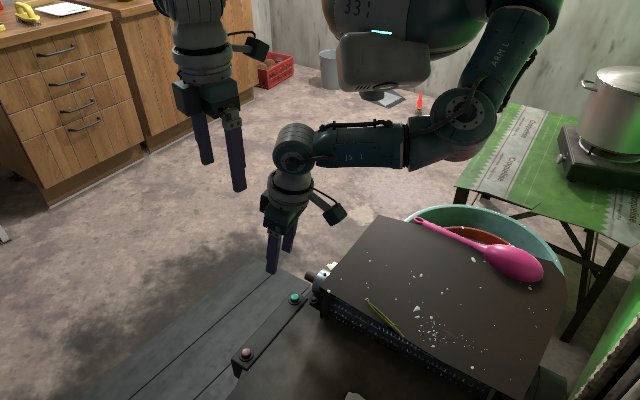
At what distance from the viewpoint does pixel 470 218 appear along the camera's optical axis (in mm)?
1282

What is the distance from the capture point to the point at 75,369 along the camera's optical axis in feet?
4.79

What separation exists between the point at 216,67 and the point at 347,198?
71.01 inches

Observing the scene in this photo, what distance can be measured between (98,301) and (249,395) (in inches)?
53.41

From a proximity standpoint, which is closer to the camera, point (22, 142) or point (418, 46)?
point (418, 46)

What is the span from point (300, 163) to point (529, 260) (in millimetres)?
442

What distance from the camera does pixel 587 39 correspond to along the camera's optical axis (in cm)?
256.9

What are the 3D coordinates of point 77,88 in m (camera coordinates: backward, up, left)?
(-2.016, 0.547, 1.190)

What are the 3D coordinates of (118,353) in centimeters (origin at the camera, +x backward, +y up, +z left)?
(-150.9, -56.4, 74.0)

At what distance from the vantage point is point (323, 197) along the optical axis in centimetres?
226.1

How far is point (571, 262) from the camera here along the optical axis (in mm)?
1880

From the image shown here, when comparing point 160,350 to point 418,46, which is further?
point 160,350

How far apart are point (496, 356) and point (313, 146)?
39.3 centimetres

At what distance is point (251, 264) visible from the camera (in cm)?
185.8

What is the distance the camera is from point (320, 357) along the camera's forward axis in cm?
66.3

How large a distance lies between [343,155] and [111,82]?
2.04 metres

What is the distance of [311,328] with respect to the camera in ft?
2.32

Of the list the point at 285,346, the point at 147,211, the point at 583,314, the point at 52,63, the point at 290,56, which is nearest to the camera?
the point at 285,346

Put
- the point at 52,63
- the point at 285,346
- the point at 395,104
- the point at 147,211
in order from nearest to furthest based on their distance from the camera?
the point at 285,346
the point at 52,63
the point at 147,211
the point at 395,104

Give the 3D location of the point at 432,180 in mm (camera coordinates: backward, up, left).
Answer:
(-2394, 114, -656)

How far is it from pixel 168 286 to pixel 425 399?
140.6cm

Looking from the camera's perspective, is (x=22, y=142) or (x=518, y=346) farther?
(x=22, y=142)

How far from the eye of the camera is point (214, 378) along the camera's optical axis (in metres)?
1.43
